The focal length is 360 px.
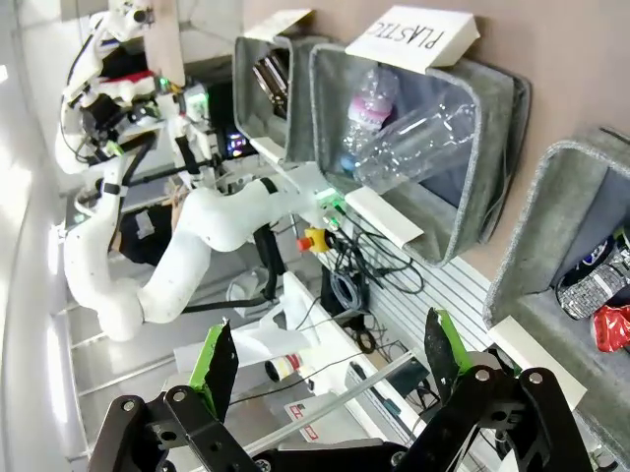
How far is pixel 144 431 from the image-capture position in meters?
0.09

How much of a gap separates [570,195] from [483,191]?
0.08m

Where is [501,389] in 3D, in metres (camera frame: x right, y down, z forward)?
(0.058, 0.043, 0.091)

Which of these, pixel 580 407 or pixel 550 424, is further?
pixel 580 407

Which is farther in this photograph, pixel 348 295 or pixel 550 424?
pixel 348 295

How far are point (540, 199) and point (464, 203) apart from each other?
73 millimetres

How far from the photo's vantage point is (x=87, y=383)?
2.42 meters

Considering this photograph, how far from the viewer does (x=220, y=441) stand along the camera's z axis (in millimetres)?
80

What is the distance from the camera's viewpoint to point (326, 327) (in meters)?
0.87

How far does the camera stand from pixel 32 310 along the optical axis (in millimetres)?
2302

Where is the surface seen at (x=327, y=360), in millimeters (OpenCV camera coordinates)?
(49, 297, 905)

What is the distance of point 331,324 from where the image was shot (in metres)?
0.85

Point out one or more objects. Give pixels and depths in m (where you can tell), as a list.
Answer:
- black can (591,280)
- basket (561,207): 0.257 m

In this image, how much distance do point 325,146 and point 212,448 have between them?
44.6 cm

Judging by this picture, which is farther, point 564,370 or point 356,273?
point 356,273

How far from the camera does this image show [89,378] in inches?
97.53

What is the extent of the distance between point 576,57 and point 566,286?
21.3 centimetres

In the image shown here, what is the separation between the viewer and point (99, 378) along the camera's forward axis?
8.215 feet
